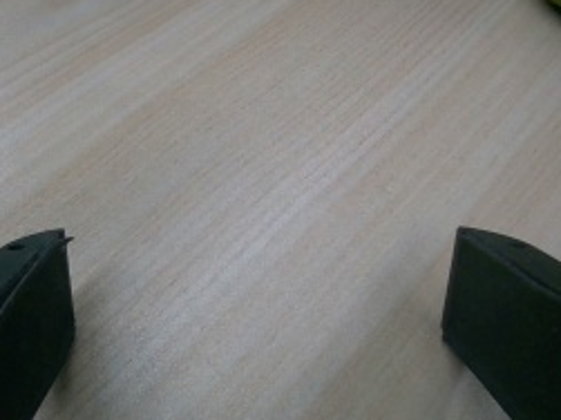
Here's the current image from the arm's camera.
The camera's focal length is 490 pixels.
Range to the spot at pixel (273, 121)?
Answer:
about 13.3 cm
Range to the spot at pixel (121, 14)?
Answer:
about 14.8 cm
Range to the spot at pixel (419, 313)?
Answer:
about 11.0 cm
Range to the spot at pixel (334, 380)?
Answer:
about 10.0 cm
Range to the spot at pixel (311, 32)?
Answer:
about 15.3 cm
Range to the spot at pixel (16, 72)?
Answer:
about 13.2 cm
